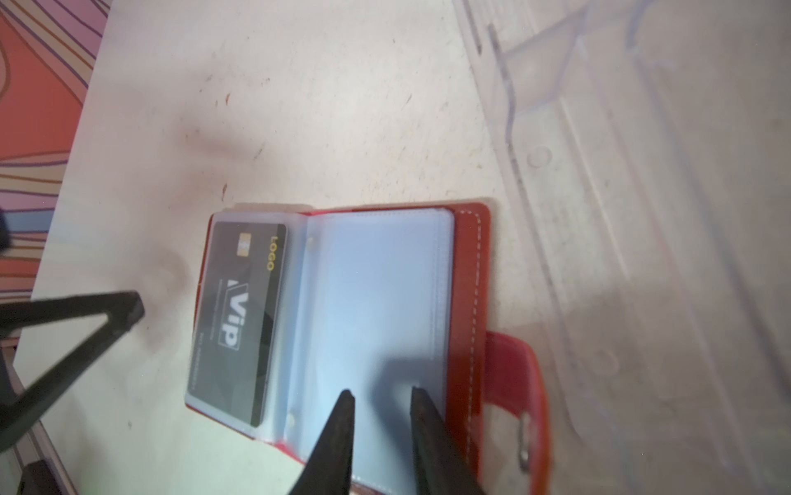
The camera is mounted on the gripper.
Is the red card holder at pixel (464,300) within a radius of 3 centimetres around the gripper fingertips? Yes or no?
No
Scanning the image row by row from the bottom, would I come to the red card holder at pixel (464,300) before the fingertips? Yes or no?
No
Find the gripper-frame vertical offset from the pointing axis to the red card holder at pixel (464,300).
Up: 3.0 centimetres
